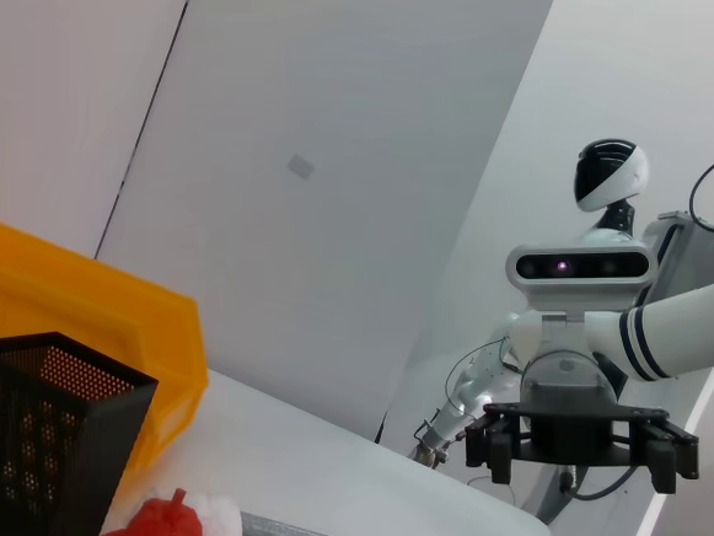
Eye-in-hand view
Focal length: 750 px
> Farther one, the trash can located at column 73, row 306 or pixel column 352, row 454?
Pixel column 352, row 454
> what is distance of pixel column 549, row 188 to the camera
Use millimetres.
2560mm
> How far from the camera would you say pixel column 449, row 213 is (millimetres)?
875mm
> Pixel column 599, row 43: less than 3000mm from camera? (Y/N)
Y
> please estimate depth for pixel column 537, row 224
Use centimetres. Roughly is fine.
259cm
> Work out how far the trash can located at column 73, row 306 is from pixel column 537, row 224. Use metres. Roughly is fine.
2.26m
